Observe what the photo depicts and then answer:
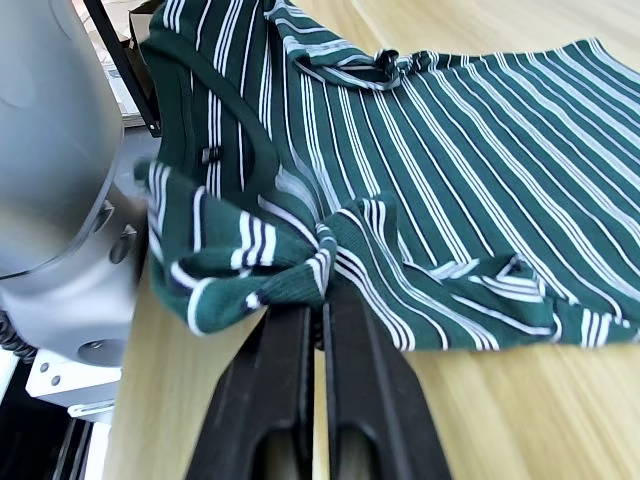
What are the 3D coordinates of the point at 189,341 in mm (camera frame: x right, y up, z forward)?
(-74, -47, 172)

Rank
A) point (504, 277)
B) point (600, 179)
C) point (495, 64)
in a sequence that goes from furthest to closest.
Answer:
point (495, 64) > point (600, 179) > point (504, 277)

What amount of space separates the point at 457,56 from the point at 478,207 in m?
0.214

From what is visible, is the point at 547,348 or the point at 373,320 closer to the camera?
the point at 373,320

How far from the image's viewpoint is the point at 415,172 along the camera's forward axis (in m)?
0.222

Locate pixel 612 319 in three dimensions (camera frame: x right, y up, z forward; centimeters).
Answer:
(14.7, -3.1, 15.2)

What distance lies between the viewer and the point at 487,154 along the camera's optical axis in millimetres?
234

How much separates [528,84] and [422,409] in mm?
357

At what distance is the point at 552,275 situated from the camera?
16.9 centimetres

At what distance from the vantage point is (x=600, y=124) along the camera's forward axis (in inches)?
9.78

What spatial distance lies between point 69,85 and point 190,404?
0.527 feet

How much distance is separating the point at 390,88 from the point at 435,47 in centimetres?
13.0

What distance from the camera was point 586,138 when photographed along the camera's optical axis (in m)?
0.239

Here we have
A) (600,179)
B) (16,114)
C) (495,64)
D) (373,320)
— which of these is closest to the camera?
(373,320)

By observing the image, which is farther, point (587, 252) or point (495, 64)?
point (495, 64)

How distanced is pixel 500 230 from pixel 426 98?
0.163 m

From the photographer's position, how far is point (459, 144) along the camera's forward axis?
24.2cm

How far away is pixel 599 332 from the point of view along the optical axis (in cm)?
15.0

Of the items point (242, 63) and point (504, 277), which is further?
point (242, 63)

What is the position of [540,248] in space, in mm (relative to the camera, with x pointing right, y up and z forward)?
(132, 6, 183)

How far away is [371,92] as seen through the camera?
0.290 m

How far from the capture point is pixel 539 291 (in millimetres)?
154

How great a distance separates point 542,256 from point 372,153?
13.4 centimetres
